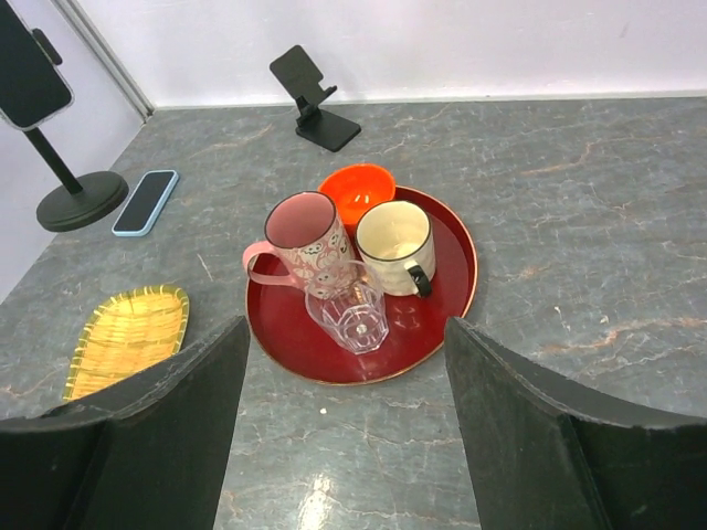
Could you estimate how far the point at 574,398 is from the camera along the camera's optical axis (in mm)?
79

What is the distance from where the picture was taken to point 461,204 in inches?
23.84

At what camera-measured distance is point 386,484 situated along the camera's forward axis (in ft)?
1.404

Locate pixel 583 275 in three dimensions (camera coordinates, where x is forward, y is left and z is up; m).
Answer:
(0.500, -0.271, -0.011)

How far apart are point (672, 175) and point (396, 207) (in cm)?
36.1

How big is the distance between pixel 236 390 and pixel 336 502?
14.09 inches

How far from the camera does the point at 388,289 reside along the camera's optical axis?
529mm

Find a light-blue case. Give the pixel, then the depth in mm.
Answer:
[144, 202], 780 mm

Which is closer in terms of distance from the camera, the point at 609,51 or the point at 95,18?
the point at 609,51

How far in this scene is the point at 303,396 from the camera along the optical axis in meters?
0.503

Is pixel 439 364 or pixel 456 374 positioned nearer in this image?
pixel 456 374

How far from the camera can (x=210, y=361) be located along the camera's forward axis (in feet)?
0.353

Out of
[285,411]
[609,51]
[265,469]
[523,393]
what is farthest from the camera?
[609,51]

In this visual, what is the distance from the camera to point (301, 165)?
0.744 metres

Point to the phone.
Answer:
(25, 61)

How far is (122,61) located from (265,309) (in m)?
0.746

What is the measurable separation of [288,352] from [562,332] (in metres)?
0.316

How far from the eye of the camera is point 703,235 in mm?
490

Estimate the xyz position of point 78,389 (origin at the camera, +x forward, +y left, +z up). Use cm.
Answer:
(55.7, 35.5, -16.1)
